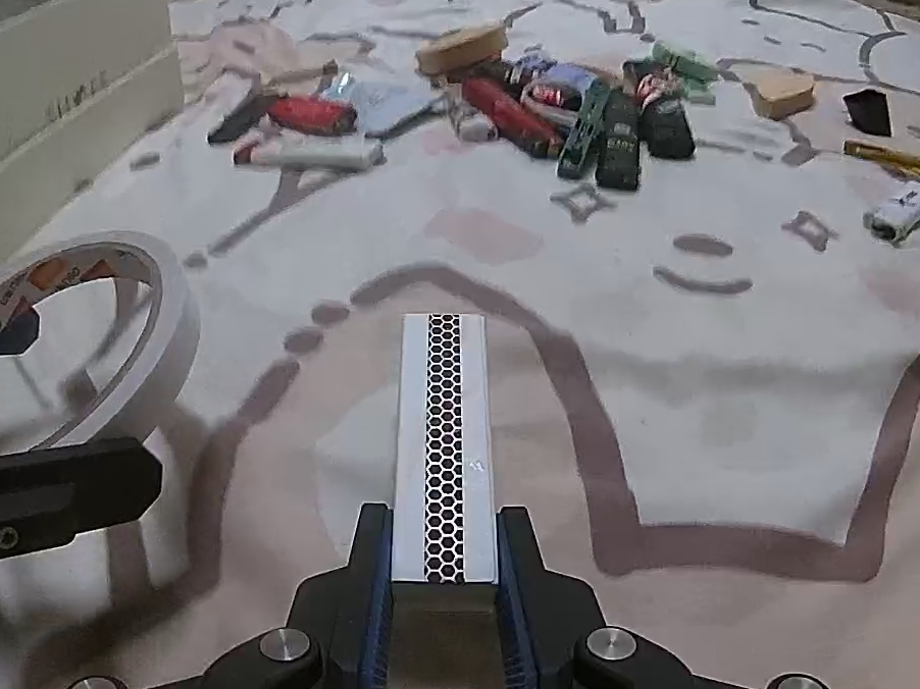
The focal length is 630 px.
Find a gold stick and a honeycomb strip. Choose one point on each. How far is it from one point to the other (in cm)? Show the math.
Gold stick: pixel (904, 162), depth ~ 28.2 cm
Honeycomb strip: pixel (445, 440), depth ~ 12.5 cm
Difference across the image ~ 30.0 cm
Depth difference = 28.2 - 12.5 = 15.7 cm
Total distance = sqrt(difference across the image**2 + depth difference**2) = sqrt(30.0**2 + 15.7**2) = 33.9 cm
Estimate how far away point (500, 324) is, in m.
0.200
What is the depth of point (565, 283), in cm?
21.5
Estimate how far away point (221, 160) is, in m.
0.330
